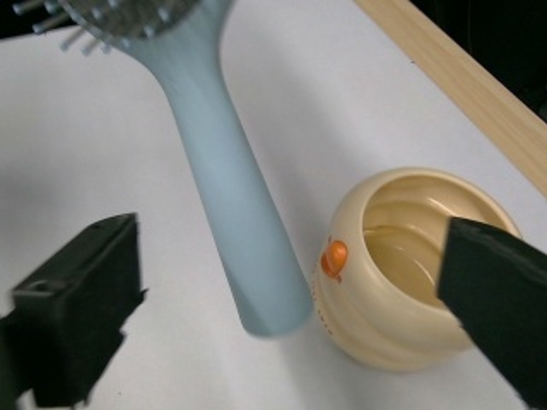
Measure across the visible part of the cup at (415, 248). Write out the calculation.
Actual size ≈ 12.2 cm
Opposite edges: (367, 362), (447, 175)
Size in the image = sqrt((447 - 367)^2 + (362 - 175)^2) = 203 px
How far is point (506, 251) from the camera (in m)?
0.074
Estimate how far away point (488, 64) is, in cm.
124.2
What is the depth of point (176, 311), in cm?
26.5
